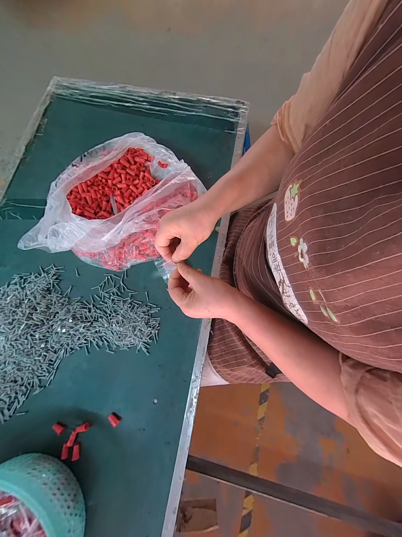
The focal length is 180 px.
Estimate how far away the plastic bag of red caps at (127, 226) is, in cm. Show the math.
Edges: (18, 246), (204, 188)
Actual size ≈ 45.2 cm
Size in the image = √((204 − 18)² + (246 − 188)²) = 195 px
Depth = focal length × actual size ÷ size in the image = 180 × 45.2 ÷ 195 = 41.7 cm
